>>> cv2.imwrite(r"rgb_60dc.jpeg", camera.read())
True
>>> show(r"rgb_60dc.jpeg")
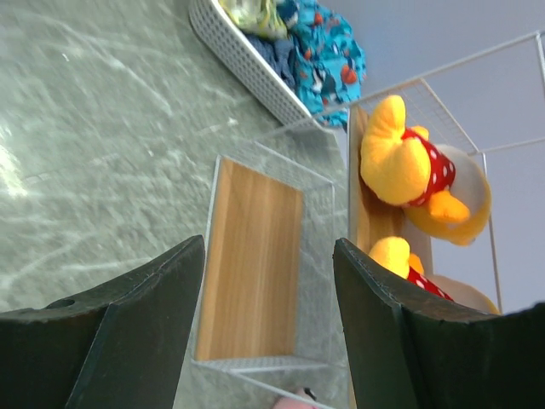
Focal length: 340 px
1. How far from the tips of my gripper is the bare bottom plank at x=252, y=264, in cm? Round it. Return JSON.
{"result_cm": 38}
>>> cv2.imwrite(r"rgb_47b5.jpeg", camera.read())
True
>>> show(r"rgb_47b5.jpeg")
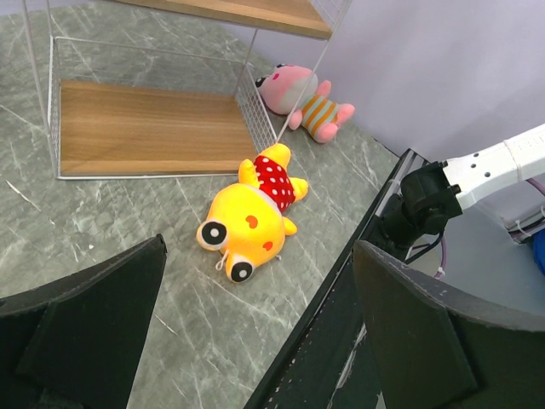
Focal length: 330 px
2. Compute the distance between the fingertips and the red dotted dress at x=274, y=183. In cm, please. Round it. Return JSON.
{"result_cm": 33}
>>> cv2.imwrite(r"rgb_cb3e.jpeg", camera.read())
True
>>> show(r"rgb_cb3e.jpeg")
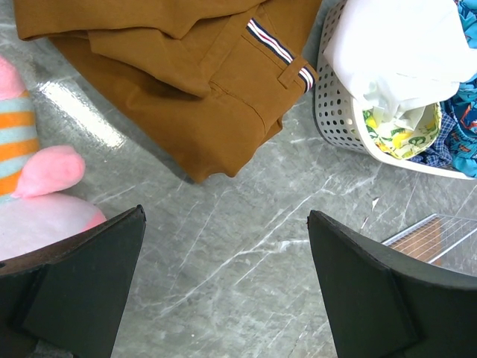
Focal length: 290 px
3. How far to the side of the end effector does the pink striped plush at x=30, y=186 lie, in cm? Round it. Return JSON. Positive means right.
{"right_cm": -12}
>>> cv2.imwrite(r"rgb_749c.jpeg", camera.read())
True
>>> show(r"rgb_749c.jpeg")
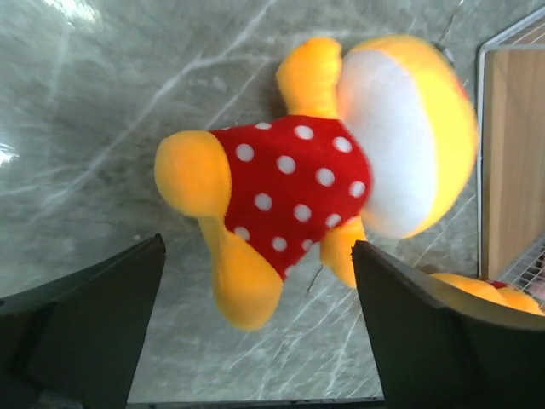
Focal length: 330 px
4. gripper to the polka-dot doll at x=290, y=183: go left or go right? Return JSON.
{"result": "right"}
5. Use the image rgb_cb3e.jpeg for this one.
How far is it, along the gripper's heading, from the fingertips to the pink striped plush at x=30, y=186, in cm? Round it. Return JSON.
{"result_cm": 3}
